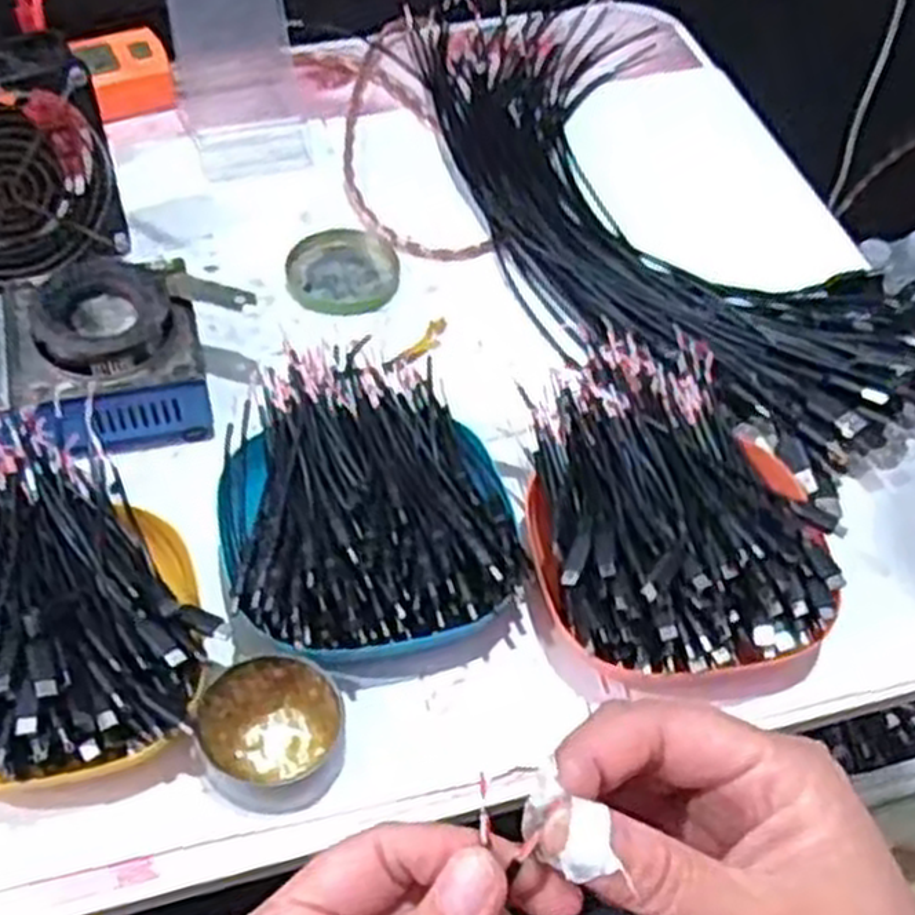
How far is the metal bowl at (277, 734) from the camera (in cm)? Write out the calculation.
Opposite edges: (269, 655), (269, 813)
Real size ≈ 6.9 cm
Apparent size = 813 − 655 = 158 px
Focal length ≈ 1080 px
Depth = focal length × real size / apparent size = 1080 × 6.9 / 158 = 47.2 cm
